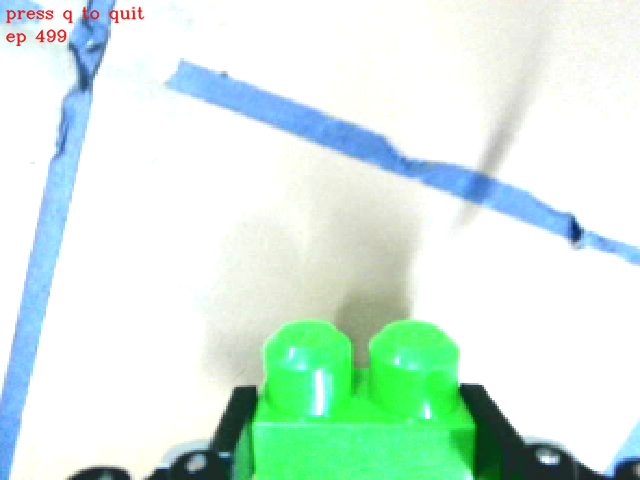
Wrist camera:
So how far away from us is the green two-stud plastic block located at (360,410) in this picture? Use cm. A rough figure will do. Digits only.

13

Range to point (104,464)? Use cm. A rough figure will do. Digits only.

19

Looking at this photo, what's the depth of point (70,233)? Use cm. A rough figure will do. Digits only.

17

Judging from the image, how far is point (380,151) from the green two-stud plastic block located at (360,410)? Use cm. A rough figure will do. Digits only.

8

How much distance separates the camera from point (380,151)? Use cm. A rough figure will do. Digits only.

16

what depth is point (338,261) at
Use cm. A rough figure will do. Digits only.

17

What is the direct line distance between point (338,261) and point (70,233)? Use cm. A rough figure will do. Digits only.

10

